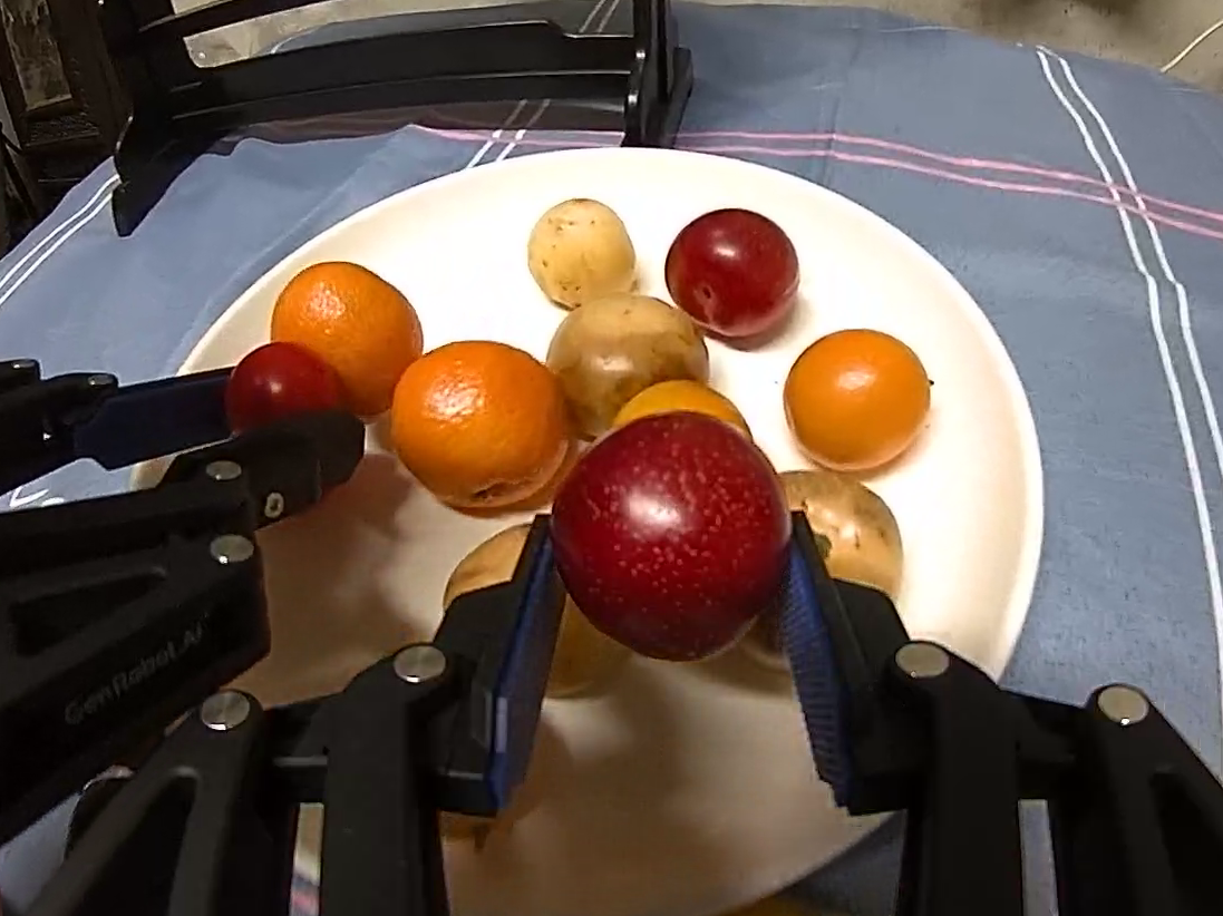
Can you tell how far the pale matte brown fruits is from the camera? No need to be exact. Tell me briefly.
Around 0.18m.

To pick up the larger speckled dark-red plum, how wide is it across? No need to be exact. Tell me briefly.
Around 0.04m across.

